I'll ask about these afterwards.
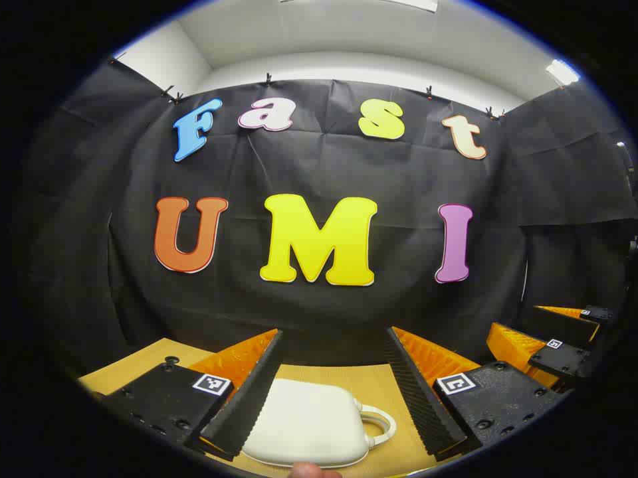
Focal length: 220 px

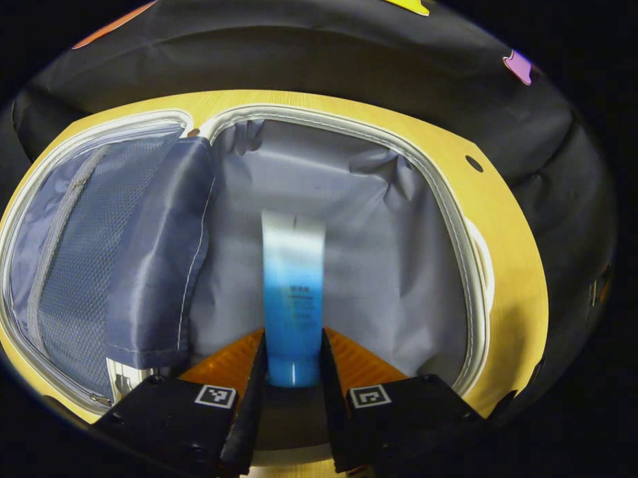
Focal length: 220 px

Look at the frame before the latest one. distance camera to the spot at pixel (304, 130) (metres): 0.634
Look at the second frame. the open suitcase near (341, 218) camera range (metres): 0.201
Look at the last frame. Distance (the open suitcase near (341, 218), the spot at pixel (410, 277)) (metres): 0.088
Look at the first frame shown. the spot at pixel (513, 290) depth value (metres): 0.557
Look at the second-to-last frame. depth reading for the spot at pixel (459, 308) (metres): 0.610
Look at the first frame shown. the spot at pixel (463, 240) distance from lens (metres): 0.621
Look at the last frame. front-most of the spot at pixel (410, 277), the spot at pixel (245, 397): spot at pixel (245, 397)
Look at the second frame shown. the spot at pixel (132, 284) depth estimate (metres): 0.075
